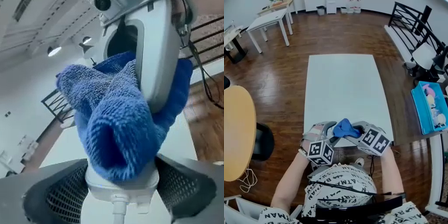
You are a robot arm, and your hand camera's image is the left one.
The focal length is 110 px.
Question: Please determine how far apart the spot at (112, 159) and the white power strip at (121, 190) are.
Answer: The distance is about 2.6 centimeters.

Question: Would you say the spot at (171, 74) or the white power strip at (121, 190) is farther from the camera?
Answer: Probably the spot at (171, 74).

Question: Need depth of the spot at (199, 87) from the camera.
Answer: About 131.3 centimeters.

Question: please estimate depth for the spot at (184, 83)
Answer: It's about 11.4 centimeters away.

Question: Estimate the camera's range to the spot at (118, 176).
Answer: Its depth is about 8.3 centimeters.

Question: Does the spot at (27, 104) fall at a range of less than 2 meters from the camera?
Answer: no

